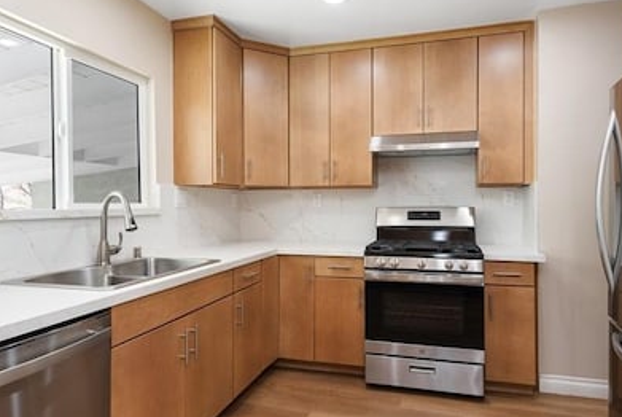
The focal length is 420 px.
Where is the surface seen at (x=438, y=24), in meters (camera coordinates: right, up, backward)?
(0.89, 1.27, -2.87)

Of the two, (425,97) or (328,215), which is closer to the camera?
(425,97)

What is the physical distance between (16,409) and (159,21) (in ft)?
7.78

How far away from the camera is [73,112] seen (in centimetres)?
226

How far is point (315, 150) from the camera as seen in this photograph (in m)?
3.29

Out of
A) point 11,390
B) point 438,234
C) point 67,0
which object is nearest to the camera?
point 11,390

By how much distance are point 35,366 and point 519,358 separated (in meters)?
2.54

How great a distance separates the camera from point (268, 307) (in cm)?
293

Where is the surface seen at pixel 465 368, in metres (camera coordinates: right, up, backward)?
(0.97, -0.99, -2.60)

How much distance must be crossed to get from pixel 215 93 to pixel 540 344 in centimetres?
269

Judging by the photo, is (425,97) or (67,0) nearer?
(67,0)

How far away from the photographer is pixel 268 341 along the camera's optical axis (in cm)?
293

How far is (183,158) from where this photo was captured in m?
2.92

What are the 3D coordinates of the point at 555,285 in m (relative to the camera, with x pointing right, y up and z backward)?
(1.56, -0.49, -2.61)

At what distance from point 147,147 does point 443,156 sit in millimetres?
2145

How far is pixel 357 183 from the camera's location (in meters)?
3.20

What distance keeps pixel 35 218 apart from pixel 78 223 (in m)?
0.25

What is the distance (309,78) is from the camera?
331 centimetres

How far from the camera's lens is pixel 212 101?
9.41 feet

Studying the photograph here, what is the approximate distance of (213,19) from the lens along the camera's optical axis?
9.18 ft

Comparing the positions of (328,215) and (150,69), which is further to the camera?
(328,215)

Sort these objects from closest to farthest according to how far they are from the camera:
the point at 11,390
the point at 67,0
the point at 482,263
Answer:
the point at 11,390, the point at 67,0, the point at 482,263

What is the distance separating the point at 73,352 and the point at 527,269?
2.42 m
